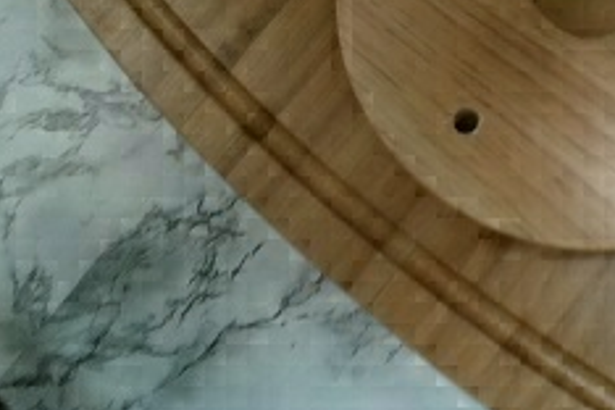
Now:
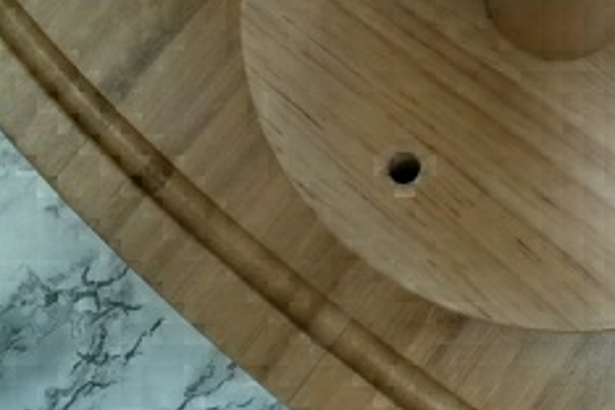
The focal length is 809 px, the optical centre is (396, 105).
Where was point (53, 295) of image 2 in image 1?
[173, 223]
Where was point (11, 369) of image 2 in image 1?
[138, 282]
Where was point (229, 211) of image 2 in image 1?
[321, 156]
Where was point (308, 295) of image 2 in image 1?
[384, 224]
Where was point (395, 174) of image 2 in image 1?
[458, 126]
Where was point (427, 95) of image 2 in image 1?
[484, 64]
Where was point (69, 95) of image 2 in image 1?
[192, 60]
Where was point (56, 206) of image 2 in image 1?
[176, 150]
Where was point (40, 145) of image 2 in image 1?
[169, 100]
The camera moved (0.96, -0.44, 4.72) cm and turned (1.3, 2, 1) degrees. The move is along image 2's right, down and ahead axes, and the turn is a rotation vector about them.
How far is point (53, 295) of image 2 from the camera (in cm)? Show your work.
In image 1: (173, 223)
Lens distortion: small
Without the rotation = (173, 223) rotated by (-1.3, -2, -1) degrees = (144, 247)
Disparity in x = 144 - 53 = 91 px
Pixels from centre = 144 - 396 = -252 px
Depth = (focal length * move right - pixels from centre * move ahead) / disparity = (809 * 0.96 - (-252) * 4.72) / 91 = (776.64 - (-1189.44)) / 91 = 1966.08 / 91 = 21.6 cm
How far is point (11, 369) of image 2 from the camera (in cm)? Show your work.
In image 1: (138, 282)
Lens distortion: small
Without the rotation = (138, 282) rotated by (-1.3, -2, -1) degrees = (108, 308)
Disparity in x = 108 - 11 = 97 px
Pixels from centre = 108 - 396 = -288 px
Depth = (focal length * move right - pixels from centre * move ahead) / disparity = (809 * 0.96 - (-288) * 4.72) / 97 = (776.64 - (-1359.36)) / 97 = 2136 / 97 = 22.0 cm
